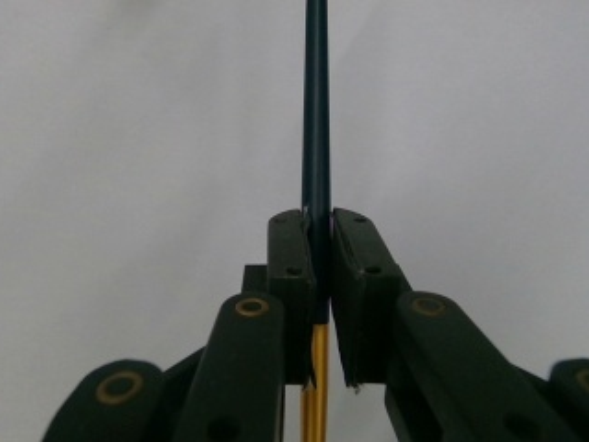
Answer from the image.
* **depth at the plain white bench seen at (70, 139):** 17 centimetres
* **nearest pick (the thin pencil seen at (315, 129), the spot at (94, 238)):** The thin pencil seen at (315, 129)
* **the spot at (551, 50) camera range:** 17 centimetres
